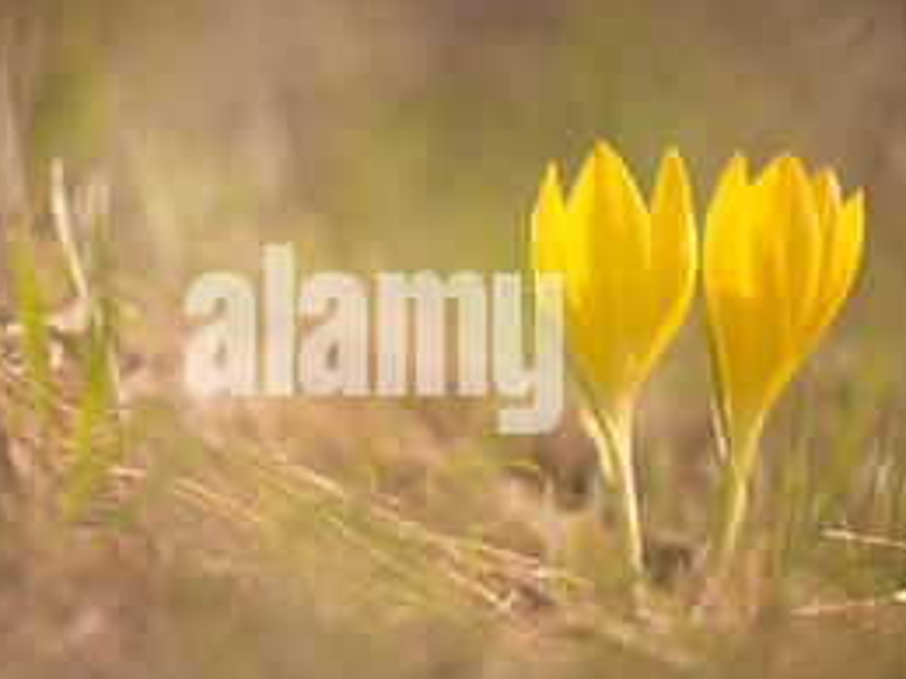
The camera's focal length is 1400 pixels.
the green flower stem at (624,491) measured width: 0.2 inches
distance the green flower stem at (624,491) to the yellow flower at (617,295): 1.8 inches
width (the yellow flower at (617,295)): 1.4 inches
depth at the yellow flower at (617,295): 12.4 inches
